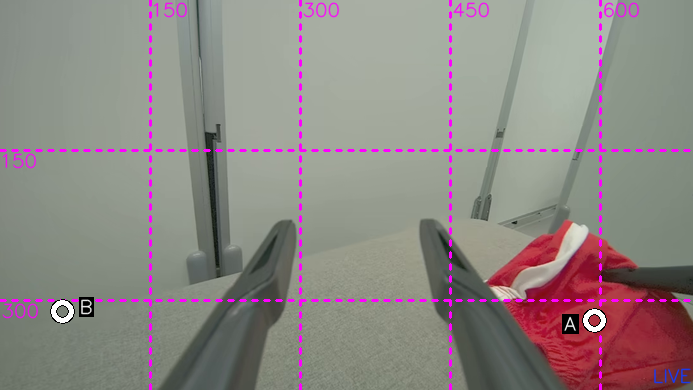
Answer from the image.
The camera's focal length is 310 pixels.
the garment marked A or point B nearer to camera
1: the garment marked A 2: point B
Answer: 1
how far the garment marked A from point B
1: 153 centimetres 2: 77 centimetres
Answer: 2
